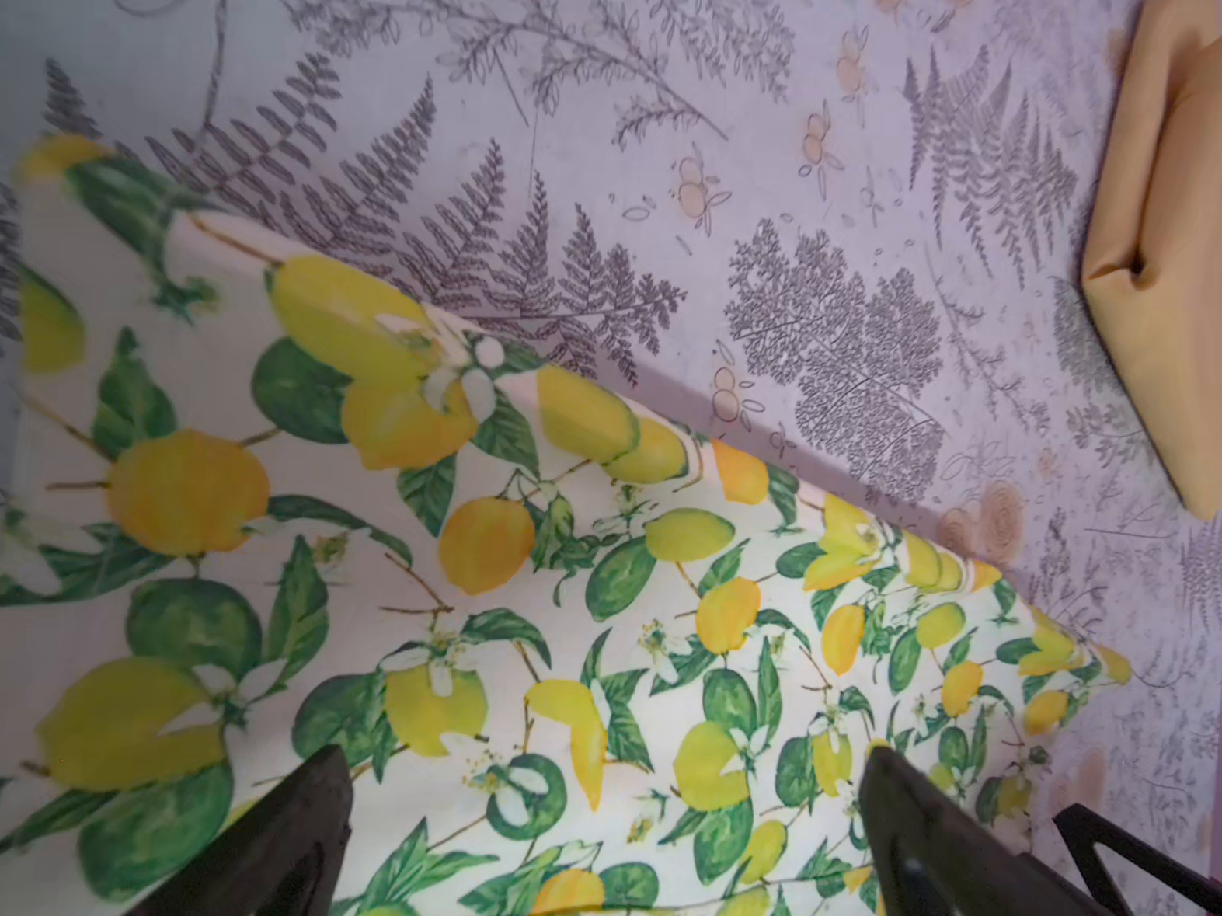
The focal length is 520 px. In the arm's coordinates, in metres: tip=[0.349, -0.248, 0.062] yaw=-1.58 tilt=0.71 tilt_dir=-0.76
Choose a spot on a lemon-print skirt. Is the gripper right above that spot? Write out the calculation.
Lemon-print skirt: at (347, 528)
Spot straight below the gripper: (532, 689)
Gap right in the image ~ -0.042 m
Gap up in the image ~ 0.040 m
Image right, in the arm's axes = (cos(yaw), sin(yaw)) = (cos(-1.58), sin(-1.58)) = (-0.009, -1.000)
Image up, in the arm's axes = (-sin(yaw), cos(yaw)) = (1.000, -0.009)
Move = gap right * image right + gap up * image up = -0.042 * (-0.009, -1.000) + 0.040 * (1.000, -0.009) = (0.040, 0.042) m
Goal = tip + move = (0.349, -0.248) + (0.040, 0.042) = (0.389, -0.206) m
Distance to move = sqrt(0.040**2 + 0.042**2) = 0.058 m
Lined up (within 0.02 m)? 0.058 >= 0.02, so no
